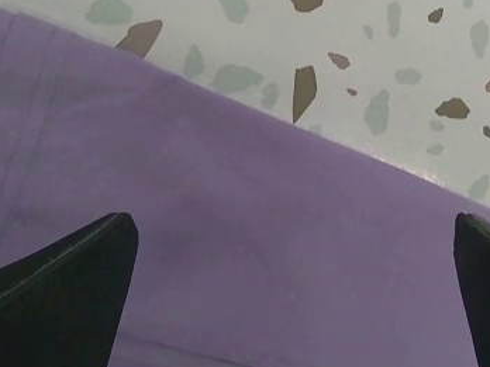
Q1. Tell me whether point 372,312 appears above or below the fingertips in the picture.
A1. In the picture, point 372,312 is below the fingertips.

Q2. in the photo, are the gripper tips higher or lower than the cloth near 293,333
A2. In the photo, the gripper tips appear higher than the cloth near 293,333.

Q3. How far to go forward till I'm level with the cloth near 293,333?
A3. It's 0.014 m.

